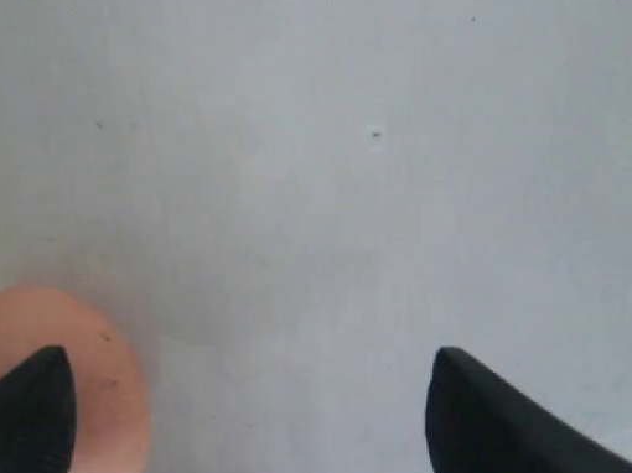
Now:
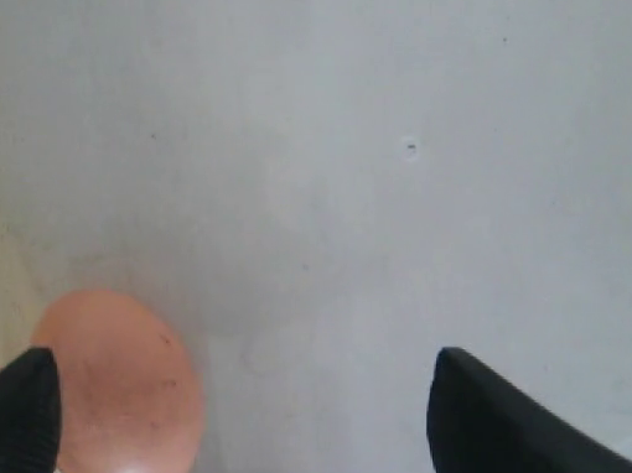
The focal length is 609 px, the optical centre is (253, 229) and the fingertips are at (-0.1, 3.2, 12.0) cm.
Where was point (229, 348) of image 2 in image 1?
[190, 354]
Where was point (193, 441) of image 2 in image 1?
[140, 451]
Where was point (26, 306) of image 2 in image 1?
out of view
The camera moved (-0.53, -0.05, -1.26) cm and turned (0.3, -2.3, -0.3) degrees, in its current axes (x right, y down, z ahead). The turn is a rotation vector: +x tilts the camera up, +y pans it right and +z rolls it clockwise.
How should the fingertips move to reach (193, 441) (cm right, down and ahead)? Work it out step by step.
In image 1: (140, 451)
Lens distortion: small
Without the rotation = (140, 451) rotated by (-0.3, 2.3, 0.3) degrees = (164, 453)
Disparity in x = 164 - 193 = -29 px
Pixels from centre = 164 - 253 = -89 px
Depth = (focal length * move right - pixels from centre * move ahead) / disparity = (609 * (-0.53) - (-89) * (-1.26)) / (-29) = (-322.77 - 112.14) / (-29) = -434.91 / (-29) = 15.0 cm
Right of the camera = (x - centre x) * depth / focal length = (193 - 253) * 15.0 / 609 = -1.5 cm
Down from the camera = (y - centre y) * depth / focal length = (441 - 229) * 15.0 / 609 = 5.2 cm
From the fingertips = (right, down, depth) - fingertips = (-1.5, 5.2, 15.0) - (-0.1, 3.2, 12.0) = (-1.4, 2.0, 3.0) cm
Would the fingertips close on that exact spot? no
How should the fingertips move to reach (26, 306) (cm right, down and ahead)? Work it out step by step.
In image 1: out of view, so can't triangulate
Depth ~ 17.4 cm
Right of the camera = (x - centre x) * depth / focal length = (26 - 253) * 17.4 / 609 = -6.5 cm
Down from the camera = (y - centre y) * depth / focal length = (306 - 229) * 17.4 / 609 = 2.2 cm
From the fingertips = (right, down, depth) - fingertips = (-6.5, 2.2, 17.4) - (-0.1, 3.2, 12.0) = (-6.4, -1.0, 5.4) cm
Would the fingertips close on that exact spot? no
